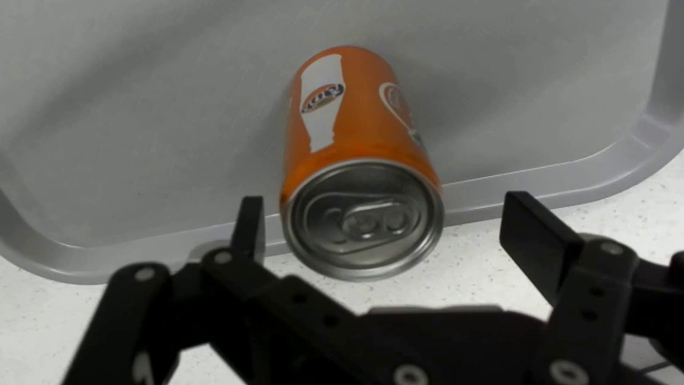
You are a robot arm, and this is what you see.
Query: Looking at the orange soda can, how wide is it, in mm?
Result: About 48 mm.
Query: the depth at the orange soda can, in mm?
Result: About 155 mm.
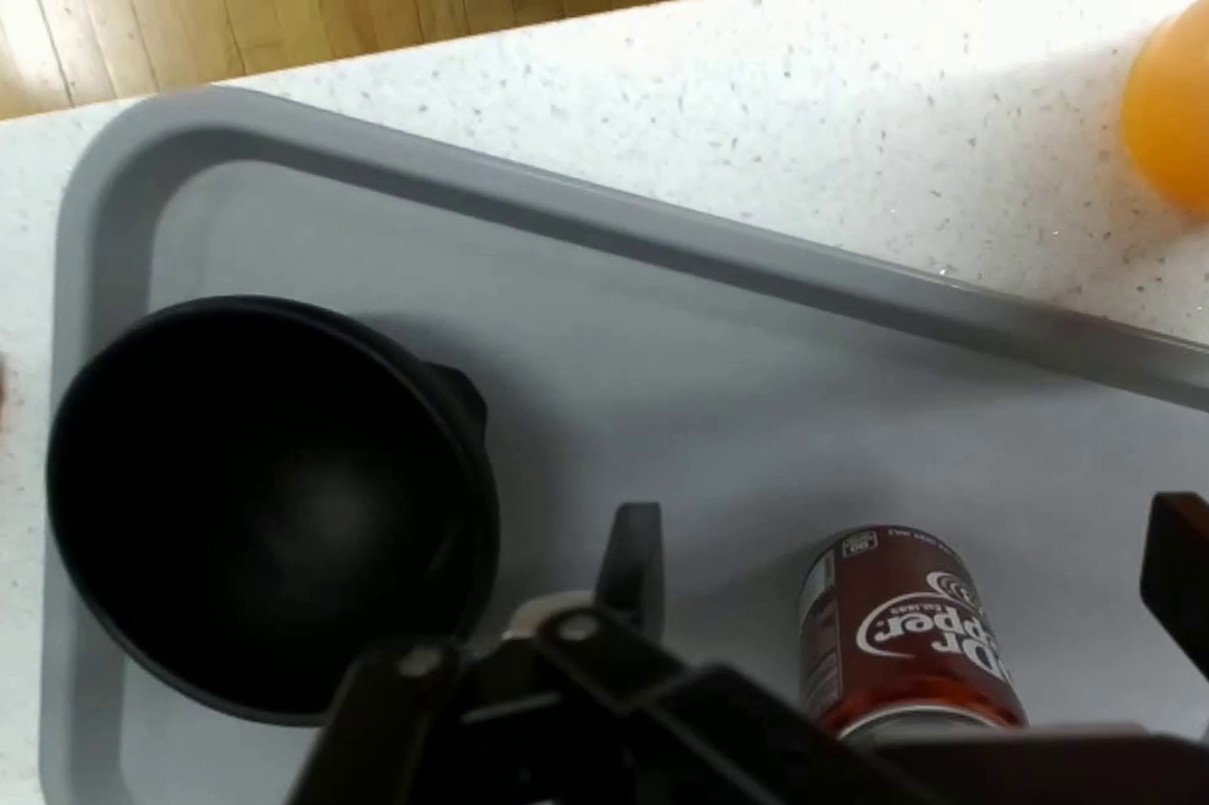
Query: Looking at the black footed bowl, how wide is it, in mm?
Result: About 122 mm.
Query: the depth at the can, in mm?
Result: About 226 mm.
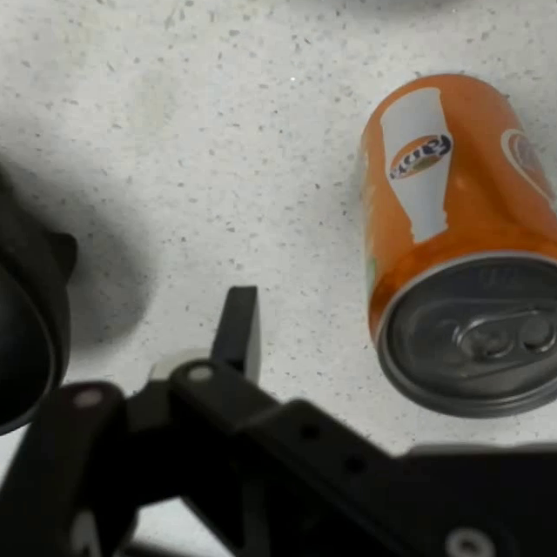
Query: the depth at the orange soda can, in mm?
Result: About 158 mm.
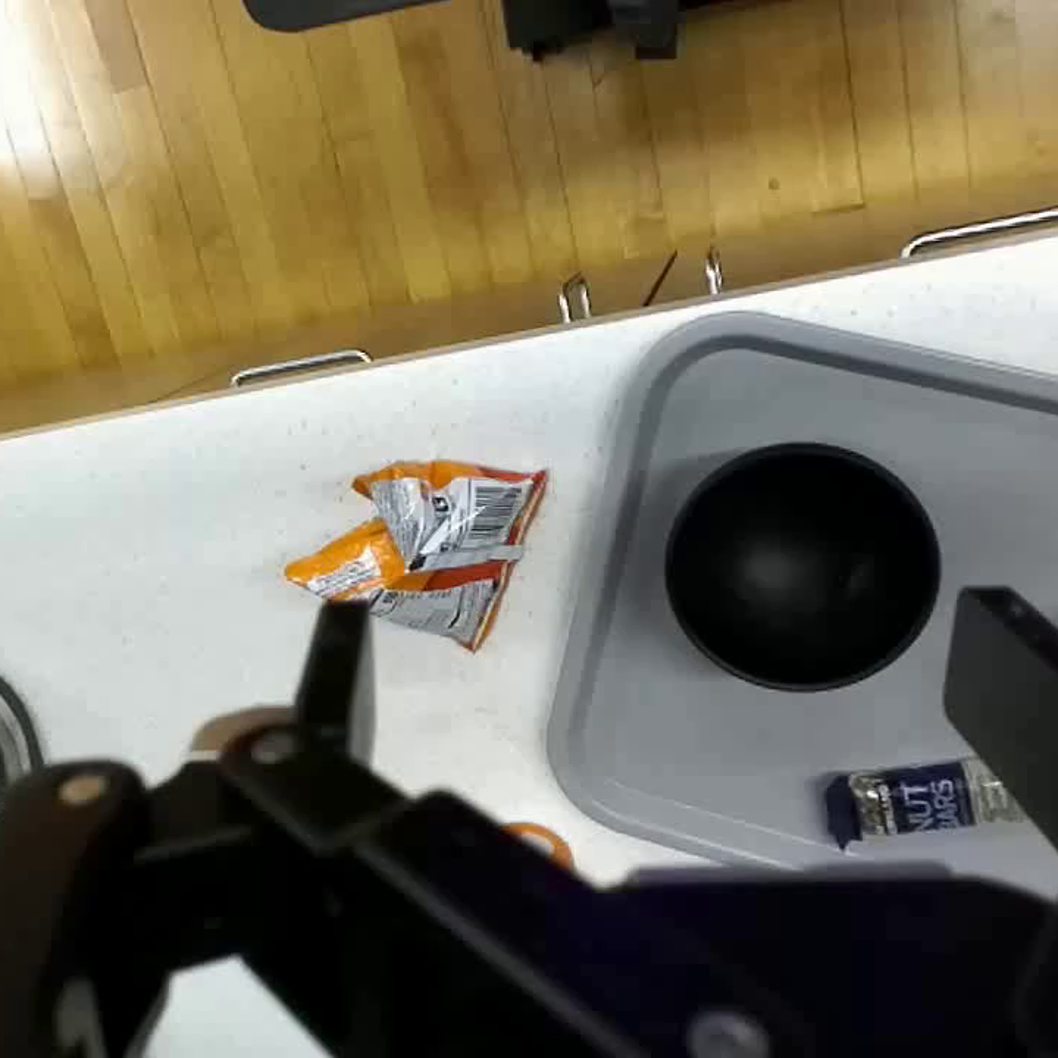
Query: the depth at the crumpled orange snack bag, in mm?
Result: About 552 mm.
